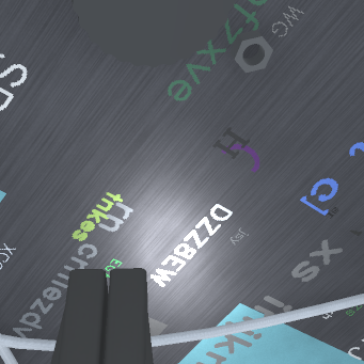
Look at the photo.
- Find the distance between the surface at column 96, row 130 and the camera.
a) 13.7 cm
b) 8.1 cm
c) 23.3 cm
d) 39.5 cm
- c
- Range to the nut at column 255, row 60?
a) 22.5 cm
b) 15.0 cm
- a
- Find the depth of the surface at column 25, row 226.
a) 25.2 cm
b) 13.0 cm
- a
